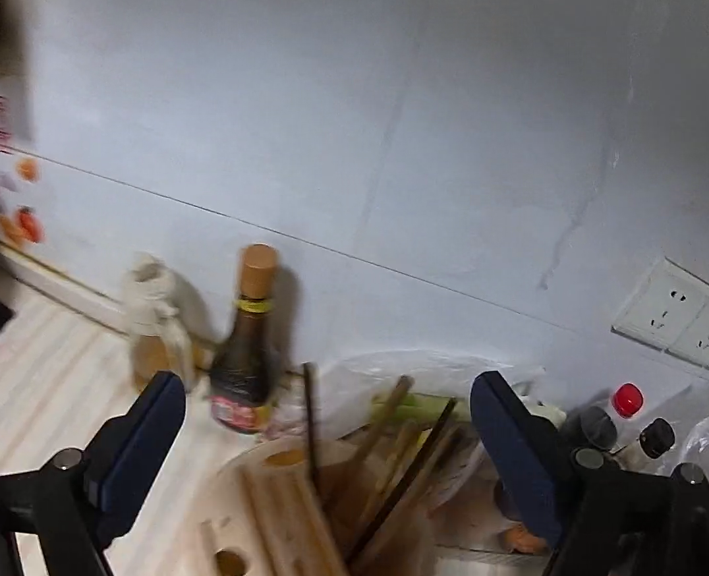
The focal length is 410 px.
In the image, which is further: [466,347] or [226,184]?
[466,347]

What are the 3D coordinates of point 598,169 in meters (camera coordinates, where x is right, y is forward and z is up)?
(0.189, 0.257, 0.087)

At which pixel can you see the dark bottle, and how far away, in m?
(250, 355), 0.362 m

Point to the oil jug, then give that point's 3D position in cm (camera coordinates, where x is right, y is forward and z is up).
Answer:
(157, 323), at (-18.5, 34.7, -3.6)

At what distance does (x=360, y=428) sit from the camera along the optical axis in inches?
15.28

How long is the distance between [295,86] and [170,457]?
0.395 meters

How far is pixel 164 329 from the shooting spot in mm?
349

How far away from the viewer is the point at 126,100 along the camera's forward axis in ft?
0.947

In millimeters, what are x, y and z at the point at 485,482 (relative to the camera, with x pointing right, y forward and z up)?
(140, 374, -205)

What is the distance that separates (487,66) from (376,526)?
305mm

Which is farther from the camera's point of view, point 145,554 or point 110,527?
point 145,554

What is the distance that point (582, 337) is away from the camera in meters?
0.358

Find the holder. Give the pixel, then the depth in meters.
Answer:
(322, 534), 0.203 meters

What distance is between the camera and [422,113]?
26.3cm

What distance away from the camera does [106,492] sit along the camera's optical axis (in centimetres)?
6.6

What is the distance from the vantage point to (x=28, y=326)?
1.407 feet

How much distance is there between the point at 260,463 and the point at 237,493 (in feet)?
0.082

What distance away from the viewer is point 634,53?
196 mm

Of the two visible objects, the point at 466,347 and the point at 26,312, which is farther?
the point at 26,312

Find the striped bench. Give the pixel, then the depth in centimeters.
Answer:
[45, 408], 36.3 centimeters

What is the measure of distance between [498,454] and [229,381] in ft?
1.049
